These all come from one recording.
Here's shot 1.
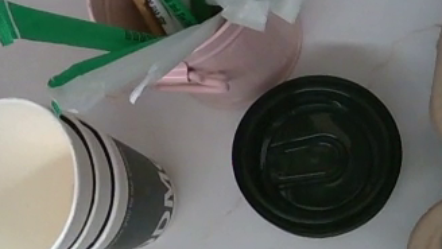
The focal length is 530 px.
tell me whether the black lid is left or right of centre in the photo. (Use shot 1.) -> Right
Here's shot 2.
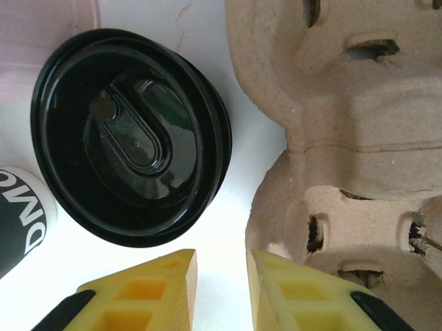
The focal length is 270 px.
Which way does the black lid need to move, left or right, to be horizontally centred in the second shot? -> Right
